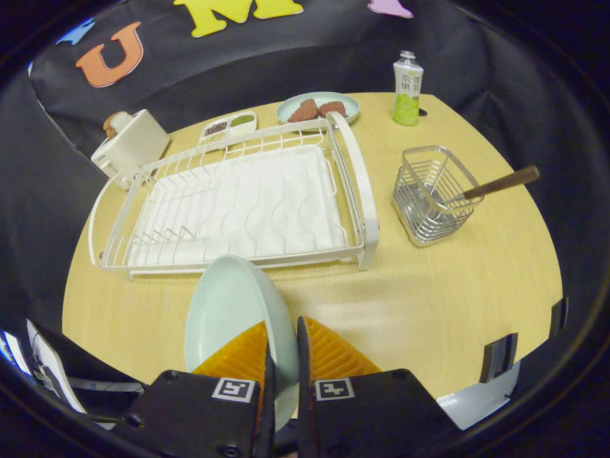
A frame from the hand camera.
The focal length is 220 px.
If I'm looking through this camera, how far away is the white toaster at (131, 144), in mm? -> About 359 mm.
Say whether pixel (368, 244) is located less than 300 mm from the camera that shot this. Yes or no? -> Yes.
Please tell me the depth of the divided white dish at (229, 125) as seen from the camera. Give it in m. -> About 0.493 m.
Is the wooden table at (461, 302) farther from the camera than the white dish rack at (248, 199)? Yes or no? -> No.
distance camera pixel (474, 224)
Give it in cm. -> About 26.3 cm.
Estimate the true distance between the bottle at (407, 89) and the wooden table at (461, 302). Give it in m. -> About 0.443 m.
